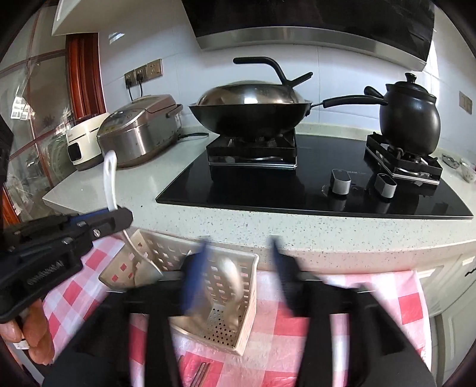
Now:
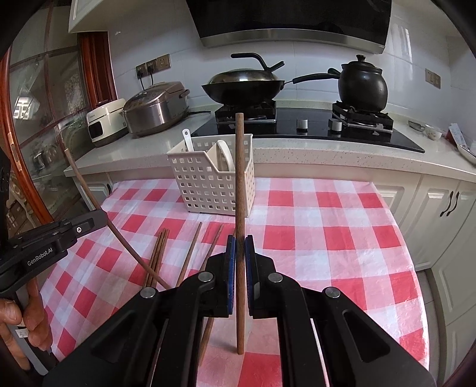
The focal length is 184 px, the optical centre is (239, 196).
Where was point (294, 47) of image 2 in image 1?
[318, 54]
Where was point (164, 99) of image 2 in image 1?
[144, 122]
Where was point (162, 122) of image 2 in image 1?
[143, 152]
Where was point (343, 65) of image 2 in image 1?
[387, 86]
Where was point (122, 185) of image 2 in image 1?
hidden
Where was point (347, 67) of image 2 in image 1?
[394, 89]
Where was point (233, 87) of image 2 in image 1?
[234, 112]
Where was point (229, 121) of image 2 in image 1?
[227, 163]
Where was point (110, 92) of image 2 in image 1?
[98, 103]
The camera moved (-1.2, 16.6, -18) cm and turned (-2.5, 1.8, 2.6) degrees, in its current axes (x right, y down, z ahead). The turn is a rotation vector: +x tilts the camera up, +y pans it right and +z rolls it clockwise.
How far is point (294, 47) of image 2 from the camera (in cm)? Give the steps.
In image 1: (318, 54)
Lens distortion: too large to triangulate
Depth by eye ≈ 66.2 cm
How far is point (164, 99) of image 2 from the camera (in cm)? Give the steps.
In image 1: (144, 122)
Lens distortion: too large to triangulate
Depth by eye ≈ 64.2 cm
